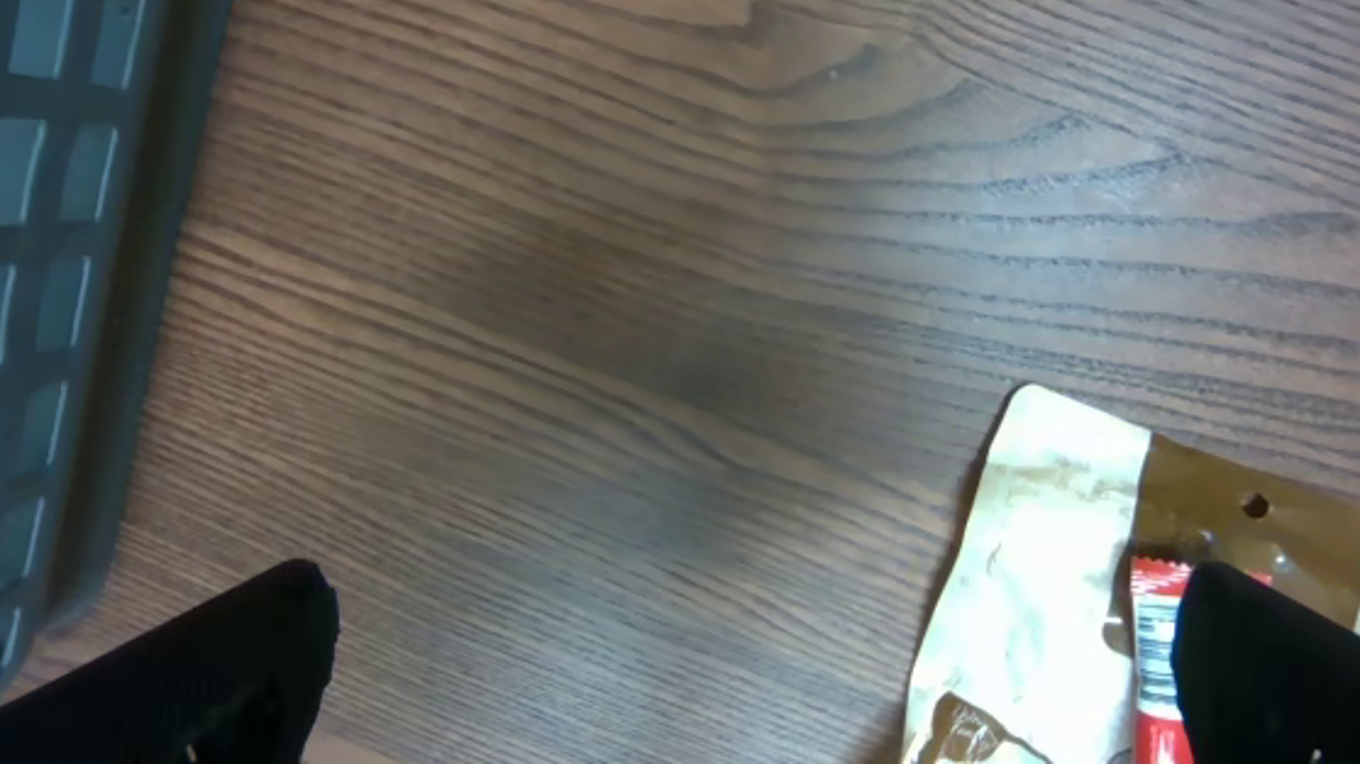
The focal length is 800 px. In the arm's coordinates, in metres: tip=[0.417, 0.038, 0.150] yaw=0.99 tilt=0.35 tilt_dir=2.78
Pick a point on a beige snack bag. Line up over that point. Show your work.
Beige snack bag: pixel (1099, 494)
Where the gripper would land: (781, 379)
Gap right in the image ≈ 0.098 m
Gap up in the image ≈ -0.033 m
Image right, in the arm's axes = (cos(yaw), sin(yaw)) = (cos(0.99), sin(0.99)) = (0.549, 0.836)
Image up, in the arm's axes = (-sin(yaw), cos(yaw)) = (-0.836, 0.549)
Move = gap right * image right + gap up * image up = 0.098 * (0.549, 0.836) + (-0.033) * (-0.836, 0.549) = (0.081, 0.064) m
New position = tip + move = (0.417, 0.038) + (0.081, 0.064) = (0.498, 0.102) m
Distance to move = sqrt(0.081^2 + 0.064^2) = 0.103 m
Lined up to begin with (within 0.02 m)? 0.103 >= 0.02, so no
